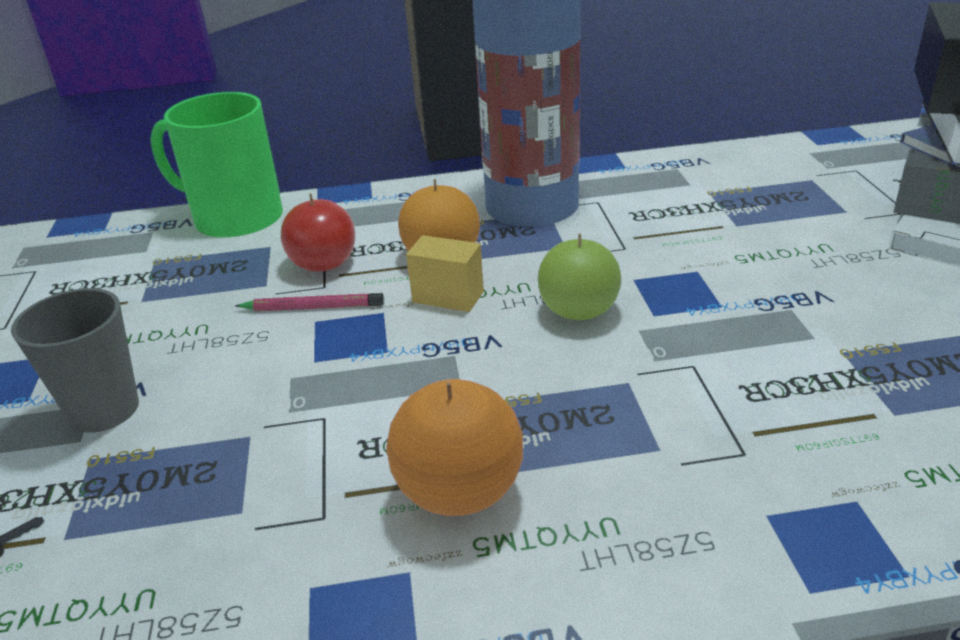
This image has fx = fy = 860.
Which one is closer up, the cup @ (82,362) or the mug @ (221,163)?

the cup

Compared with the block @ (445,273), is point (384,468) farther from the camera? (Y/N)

N

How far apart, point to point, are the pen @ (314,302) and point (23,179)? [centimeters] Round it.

Roughly 248 cm in a straight line.

